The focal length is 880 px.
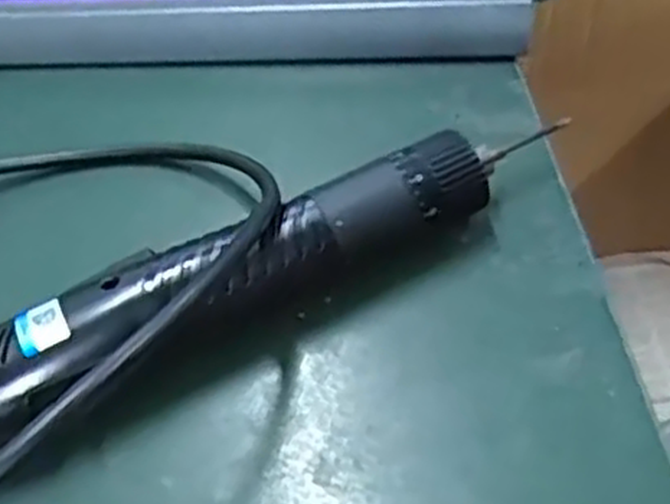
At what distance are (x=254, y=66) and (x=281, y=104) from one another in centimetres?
2.1

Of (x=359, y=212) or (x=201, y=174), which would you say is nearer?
(x=359, y=212)

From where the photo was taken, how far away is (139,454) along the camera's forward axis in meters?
0.301

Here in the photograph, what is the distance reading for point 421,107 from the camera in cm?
39.1

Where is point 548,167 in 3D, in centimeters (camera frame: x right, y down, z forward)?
(8.4, -3.3, 35.0)

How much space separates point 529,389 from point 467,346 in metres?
0.025

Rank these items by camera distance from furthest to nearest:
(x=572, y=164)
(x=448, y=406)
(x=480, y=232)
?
(x=572, y=164), (x=480, y=232), (x=448, y=406)

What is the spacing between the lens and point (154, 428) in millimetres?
304

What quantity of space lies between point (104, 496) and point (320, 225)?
0.380ft

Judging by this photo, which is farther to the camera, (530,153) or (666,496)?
(530,153)

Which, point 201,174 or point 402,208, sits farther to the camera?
point 201,174

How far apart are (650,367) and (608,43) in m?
0.408

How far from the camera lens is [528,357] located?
0.310m

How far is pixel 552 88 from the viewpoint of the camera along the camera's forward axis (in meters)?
0.944

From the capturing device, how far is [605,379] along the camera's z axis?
0.299 meters

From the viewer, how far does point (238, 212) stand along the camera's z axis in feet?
1.164

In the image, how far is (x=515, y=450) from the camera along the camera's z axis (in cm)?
29.6

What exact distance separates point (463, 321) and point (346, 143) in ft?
0.404

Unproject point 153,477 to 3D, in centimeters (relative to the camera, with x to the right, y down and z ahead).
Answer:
(-6.1, 7.6, 30.0)

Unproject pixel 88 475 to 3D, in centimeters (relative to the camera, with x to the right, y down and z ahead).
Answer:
(-8.2, 7.5, 29.6)

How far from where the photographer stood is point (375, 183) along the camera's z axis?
310 millimetres

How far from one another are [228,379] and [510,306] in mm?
104

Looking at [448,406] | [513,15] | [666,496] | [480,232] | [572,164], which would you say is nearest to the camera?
[666,496]
